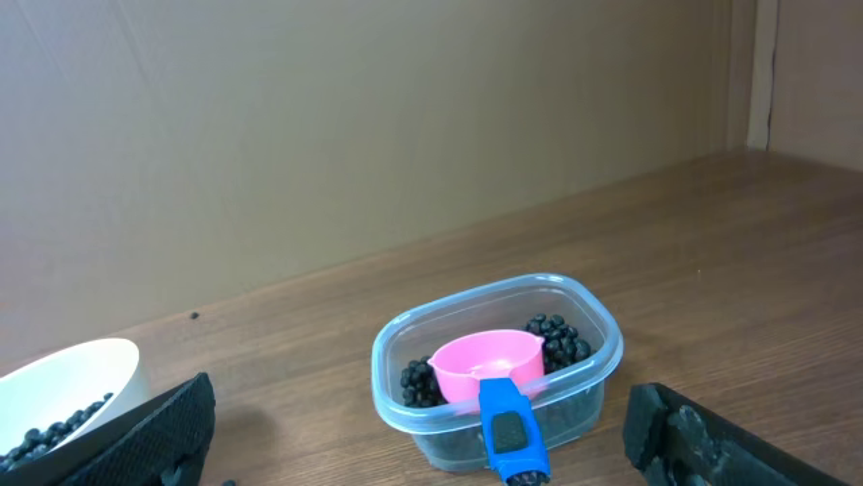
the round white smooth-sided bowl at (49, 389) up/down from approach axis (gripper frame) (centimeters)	down 19.2
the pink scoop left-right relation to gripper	right
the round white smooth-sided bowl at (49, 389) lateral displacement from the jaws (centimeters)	left 31.9
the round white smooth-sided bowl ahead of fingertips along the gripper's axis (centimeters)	20.5
